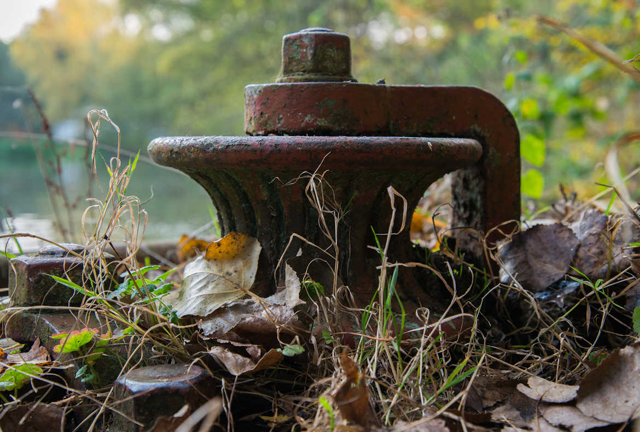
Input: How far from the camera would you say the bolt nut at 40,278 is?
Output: 47.9 cm.
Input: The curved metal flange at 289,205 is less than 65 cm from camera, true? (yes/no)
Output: Yes.
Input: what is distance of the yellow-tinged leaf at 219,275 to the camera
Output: 46.8 cm.
